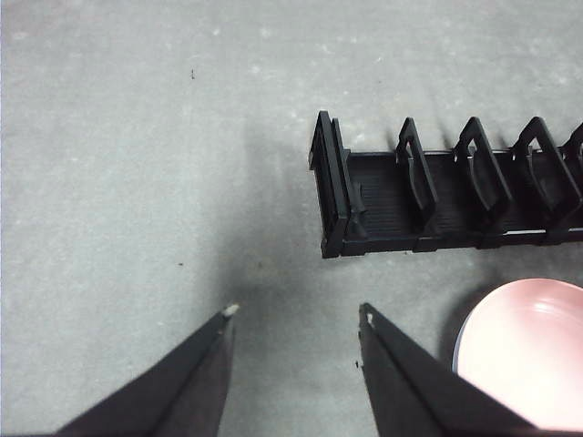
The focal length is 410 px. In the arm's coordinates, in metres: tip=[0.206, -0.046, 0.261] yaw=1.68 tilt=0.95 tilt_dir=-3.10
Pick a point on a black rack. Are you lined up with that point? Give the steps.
Black rack: pixel (472, 195)
Going straight down, the gripper lands at: (271, 430)
Error right in the picture ~ 0.201 m
Error up in the picture ~ 0.218 m
Picture right, in the arm's axes = (cos(yaw), sin(yaw)) = (cos(1.68), sin(1.68)) = (-0.109, 0.994)
Picture up, in the arm's axes = (-sin(yaw), cos(yaw)) = (-0.994, -0.109)
Move = error right * picture right + error up * picture up = 0.201 * (-0.109, 0.994) + 0.218 * (-0.994, -0.109) = (-0.239, 0.176) m
New position = tip + move = (0.206, -0.046) + (-0.239, 0.176) = (-0.033, 0.130) m
Distance to move = sqrt((-0.239)**2 + 0.176**2) = 0.297 m
Lined up (within 0.02 m)? 0.297 >= 0.02, so no
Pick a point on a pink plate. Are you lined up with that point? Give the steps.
Pink plate: pixel (519, 348)
Going straight down, the gripper lands at: (271, 430)
Error right in the picture ~ 0.223 m
Error up in the picture ~ 0.069 m
Picture right, in the arm's axes = (cos(yaw), sin(yaw)) = (cos(1.68), sin(1.68)) = (-0.109, 0.994)
Picture up, in the arm's axes = (-sin(yaw), cos(yaw)) = (-0.994, -0.109)
Move = error right * picture right + error up * picture up = 0.223 * (-0.109, 0.994) + 0.069 * (-0.994, -0.109) = (-0.093, 0.214) m
New position = tip + move = (0.206, -0.046) + (-0.093, 0.214) = (0.113, 0.168) m
Distance to move = sqrt((-0.093)**2 + 0.214**2) = 0.233 m
Lined up (within 0.02 m)? 0.233 >= 0.02, so no
